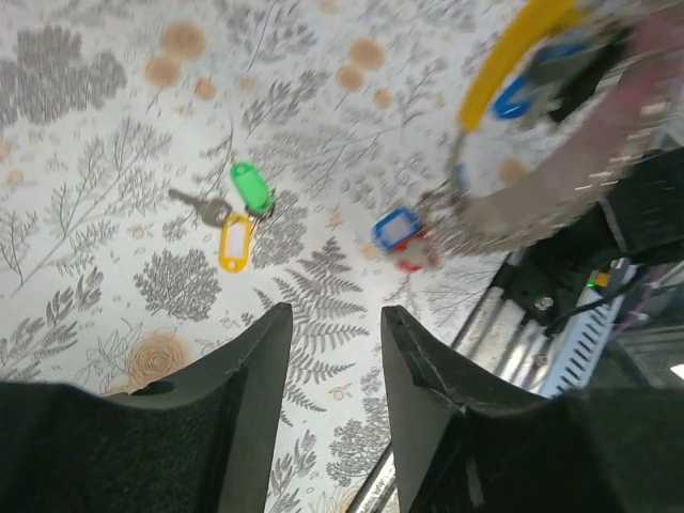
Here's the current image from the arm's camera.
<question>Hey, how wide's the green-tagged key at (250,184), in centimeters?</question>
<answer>2.4 cm</answer>
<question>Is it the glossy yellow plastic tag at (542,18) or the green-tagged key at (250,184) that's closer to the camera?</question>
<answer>the glossy yellow plastic tag</answer>
